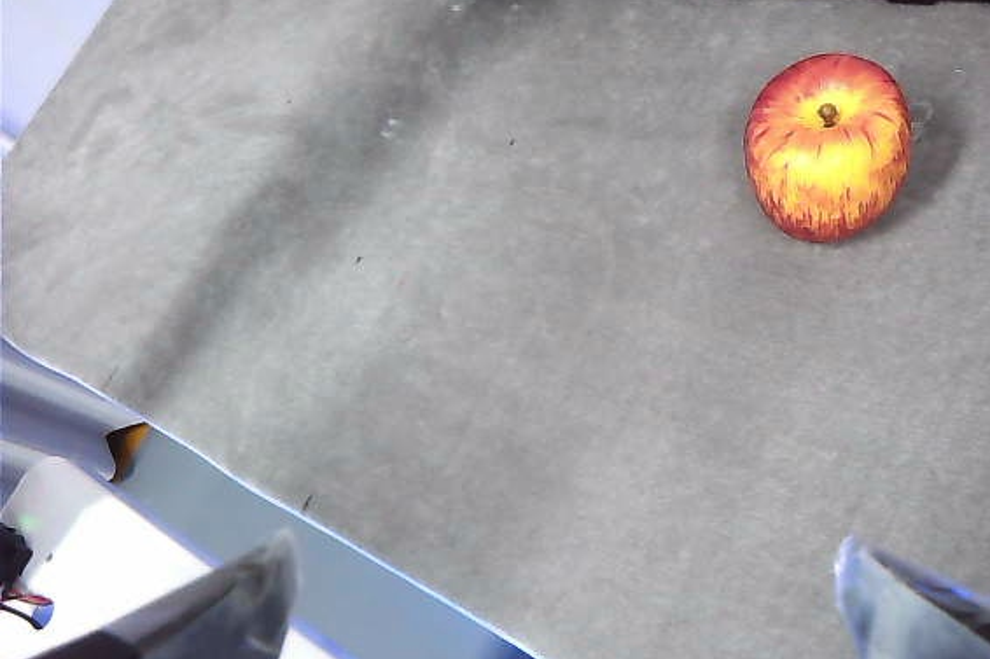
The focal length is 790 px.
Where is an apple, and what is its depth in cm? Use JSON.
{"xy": [826, 140], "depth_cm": 32.4}
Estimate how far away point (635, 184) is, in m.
0.437
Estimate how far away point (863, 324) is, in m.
0.358
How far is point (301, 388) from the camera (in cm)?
48.3
